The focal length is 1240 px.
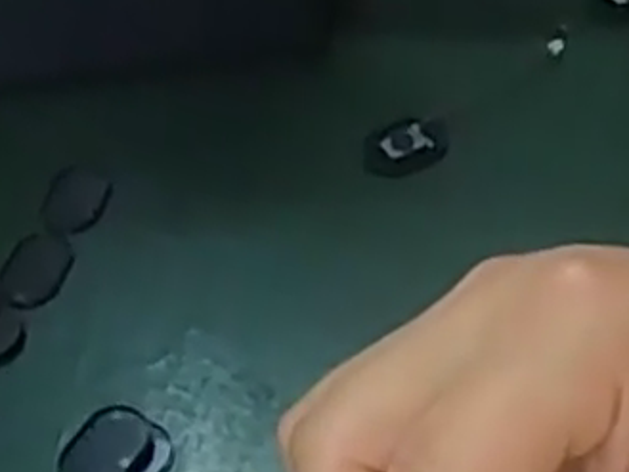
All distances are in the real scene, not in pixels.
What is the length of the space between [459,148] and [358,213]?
43 mm

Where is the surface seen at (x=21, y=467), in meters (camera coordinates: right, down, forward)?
(-0.080, 0.063, 0.335)

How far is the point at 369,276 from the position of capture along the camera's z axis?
0.37 m

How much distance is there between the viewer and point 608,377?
20.0 centimetres

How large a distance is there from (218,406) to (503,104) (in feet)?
0.49

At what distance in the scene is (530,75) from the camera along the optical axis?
43.2 cm

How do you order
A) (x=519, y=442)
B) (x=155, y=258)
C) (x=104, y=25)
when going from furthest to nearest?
(x=104, y=25), (x=155, y=258), (x=519, y=442)

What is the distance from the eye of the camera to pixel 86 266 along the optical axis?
15.13 inches

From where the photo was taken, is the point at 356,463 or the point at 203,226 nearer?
the point at 356,463

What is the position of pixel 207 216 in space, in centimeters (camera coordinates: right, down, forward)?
(-3.4, -0.6, 38.9)

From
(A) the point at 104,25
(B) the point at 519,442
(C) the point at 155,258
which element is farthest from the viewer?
(A) the point at 104,25

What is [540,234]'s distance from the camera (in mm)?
384

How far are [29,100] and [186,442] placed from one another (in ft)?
0.48

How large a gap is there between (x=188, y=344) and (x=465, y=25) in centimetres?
16.9

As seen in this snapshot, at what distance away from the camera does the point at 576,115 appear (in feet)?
1.39

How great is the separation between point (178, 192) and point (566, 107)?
5.33 inches

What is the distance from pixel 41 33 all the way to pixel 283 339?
141mm

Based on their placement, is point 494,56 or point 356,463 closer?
point 356,463

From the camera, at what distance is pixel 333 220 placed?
392 millimetres

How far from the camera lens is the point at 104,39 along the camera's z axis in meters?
0.42

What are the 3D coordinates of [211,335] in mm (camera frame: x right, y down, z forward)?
(-30, 29, 360)

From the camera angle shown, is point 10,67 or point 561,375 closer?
point 561,375

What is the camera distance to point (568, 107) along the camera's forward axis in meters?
0.42
